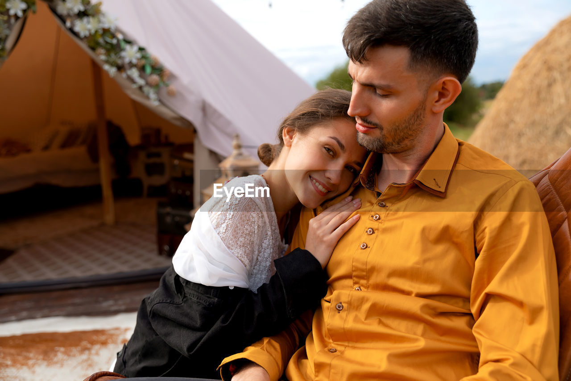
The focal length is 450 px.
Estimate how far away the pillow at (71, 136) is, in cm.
607.4
